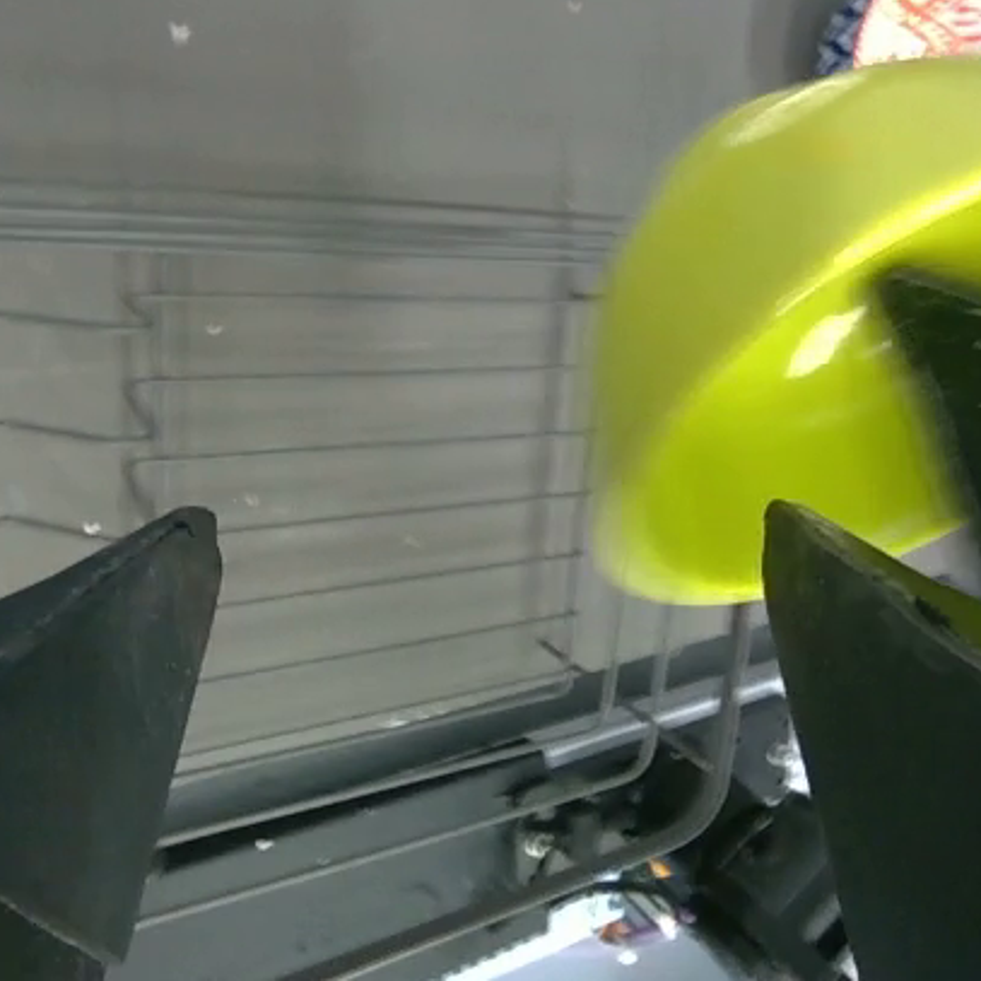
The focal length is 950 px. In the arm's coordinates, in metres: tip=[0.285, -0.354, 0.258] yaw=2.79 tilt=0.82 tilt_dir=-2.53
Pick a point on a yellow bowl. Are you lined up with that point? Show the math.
Yellow bowl: at (962, 148)
Spot straight below the gripper: (156, 336)
Gap right in the picture ≈ 0.064 m
Gap up in the picture ≈ 0.058 m
Picture right, in the arm's axes = (cos(yaw), sin(yaw)) = (cos(2.79), sin(2.79)) = (-0.939, 0.344)
Picture up, in the arm's axes = (-sin(yaw), cos(yaw)) = (-0.344, -0.939)
Move = gap right · picture right + gap up · picture up = 0.064 · (-0.939, 0.344) + 0.058 · (-0.344, -0.939) = (-0.080, -0.032) m
Goal = tip + move = (0.285, -0.354) + (-0.080, -0.032) = (0.205, -0.386) m
Distance to move = √((-0.080)² + (-0.032)²) = 0.086 m
Lined up (within 0.02 m)? 0.086 ≥ 0.02, so no
